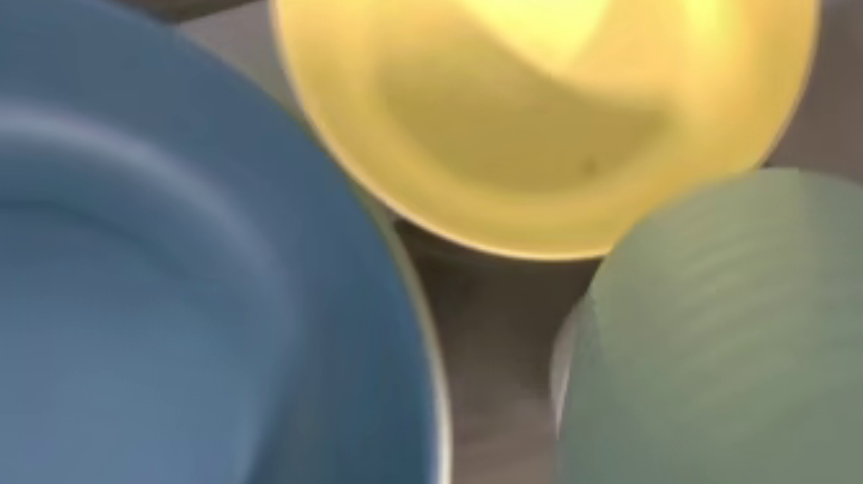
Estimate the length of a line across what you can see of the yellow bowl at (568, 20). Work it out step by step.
True size ~ 12.6 cm
Edges: (274, 20), (815, 20)
Size in pixels = 815 - 274 = 541 px
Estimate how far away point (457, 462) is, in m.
0.245
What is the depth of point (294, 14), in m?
0.188
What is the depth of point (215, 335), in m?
0.215
